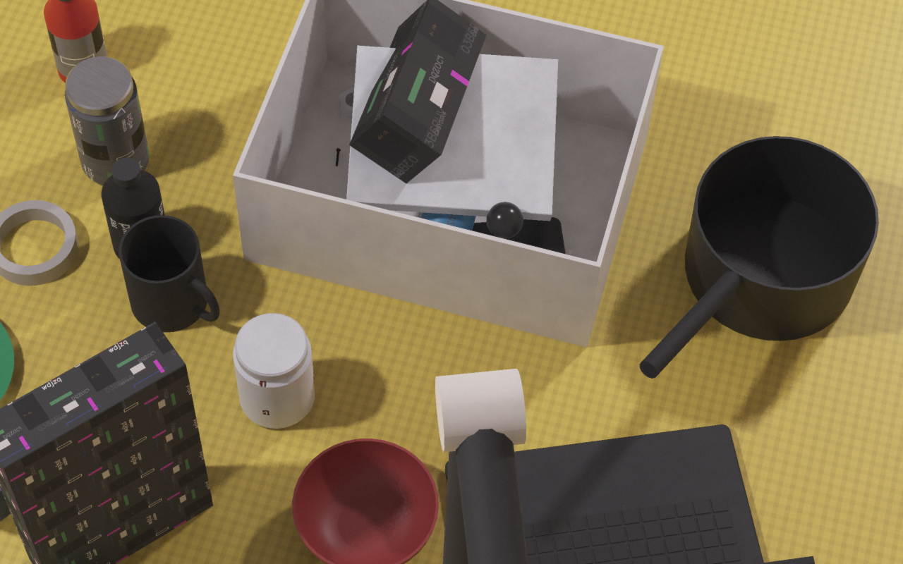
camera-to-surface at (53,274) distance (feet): 7.3
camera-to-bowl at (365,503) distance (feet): 6.9
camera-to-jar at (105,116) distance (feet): 7.2
